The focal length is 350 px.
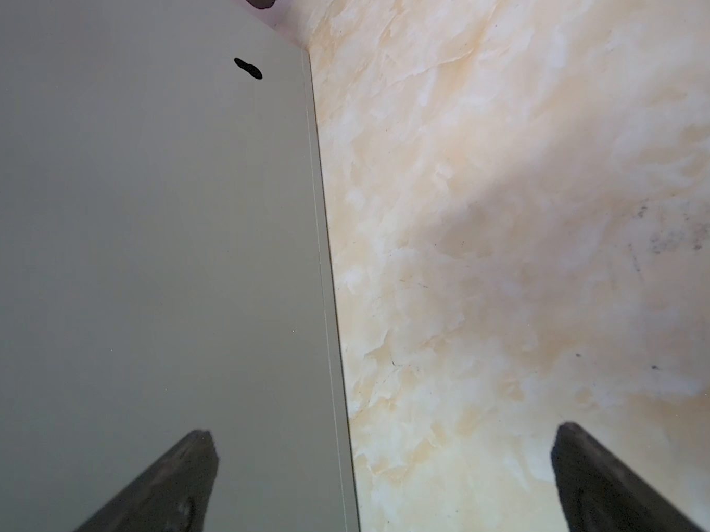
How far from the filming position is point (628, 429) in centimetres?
12.1

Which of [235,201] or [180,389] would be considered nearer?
[180,389]

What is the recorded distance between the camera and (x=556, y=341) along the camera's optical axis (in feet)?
0.471

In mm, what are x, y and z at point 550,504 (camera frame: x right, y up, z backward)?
(78, -88, -138)

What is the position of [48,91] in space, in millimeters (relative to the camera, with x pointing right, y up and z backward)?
(-160, 86, -192)

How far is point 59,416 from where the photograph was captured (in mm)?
151

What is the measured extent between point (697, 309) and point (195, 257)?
0.759 ft

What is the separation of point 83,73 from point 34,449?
0.182 m

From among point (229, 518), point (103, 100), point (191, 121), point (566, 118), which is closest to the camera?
point (566, 118)

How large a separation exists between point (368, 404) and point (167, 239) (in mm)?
148

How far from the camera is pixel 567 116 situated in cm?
15.2

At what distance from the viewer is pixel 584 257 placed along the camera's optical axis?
139 mm

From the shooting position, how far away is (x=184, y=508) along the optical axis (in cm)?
8.8

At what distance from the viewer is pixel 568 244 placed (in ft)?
0.476

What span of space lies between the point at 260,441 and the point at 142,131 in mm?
183

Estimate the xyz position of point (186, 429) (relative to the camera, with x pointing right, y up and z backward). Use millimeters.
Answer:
(-79, -72, -178)

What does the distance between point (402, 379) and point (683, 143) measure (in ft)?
0.539

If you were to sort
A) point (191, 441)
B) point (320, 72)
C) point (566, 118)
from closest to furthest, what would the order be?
1. point (191, 441)
2. point (566, 118)
3. point (320, 72)

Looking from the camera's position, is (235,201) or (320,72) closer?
(235,201)

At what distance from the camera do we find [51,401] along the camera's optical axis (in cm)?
15.1

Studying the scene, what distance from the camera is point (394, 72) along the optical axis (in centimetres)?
25.4

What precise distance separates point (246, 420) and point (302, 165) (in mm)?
188

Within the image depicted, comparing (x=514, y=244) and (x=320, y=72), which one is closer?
(x=514, y=244)
